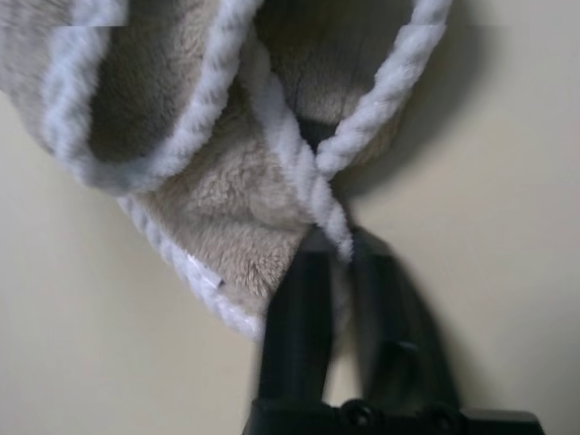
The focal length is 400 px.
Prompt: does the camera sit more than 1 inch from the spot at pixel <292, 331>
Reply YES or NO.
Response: YES

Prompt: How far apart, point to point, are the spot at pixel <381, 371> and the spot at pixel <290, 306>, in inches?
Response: roughly 1.0 inches

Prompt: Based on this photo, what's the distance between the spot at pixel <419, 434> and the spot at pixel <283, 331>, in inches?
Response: roughly 1.4 inches

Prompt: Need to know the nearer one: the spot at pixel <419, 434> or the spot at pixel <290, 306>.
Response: the spot at pixel <419, 434>

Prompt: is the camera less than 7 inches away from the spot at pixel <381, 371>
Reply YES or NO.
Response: YES

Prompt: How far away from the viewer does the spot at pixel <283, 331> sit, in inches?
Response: roughly 3.4 inches

